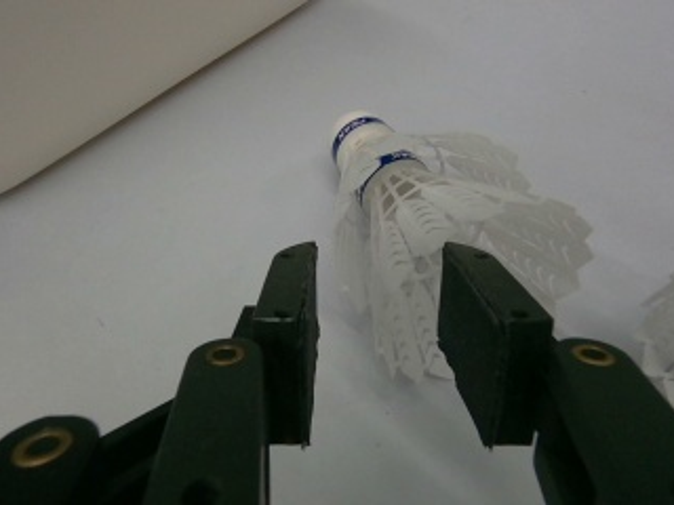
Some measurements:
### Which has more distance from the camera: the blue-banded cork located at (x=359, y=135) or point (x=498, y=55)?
point (x=498, y=55)

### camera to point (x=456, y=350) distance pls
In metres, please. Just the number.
0.091

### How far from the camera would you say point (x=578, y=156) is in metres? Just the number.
0.184

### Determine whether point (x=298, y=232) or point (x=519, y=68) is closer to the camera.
point (x=298, y=232)

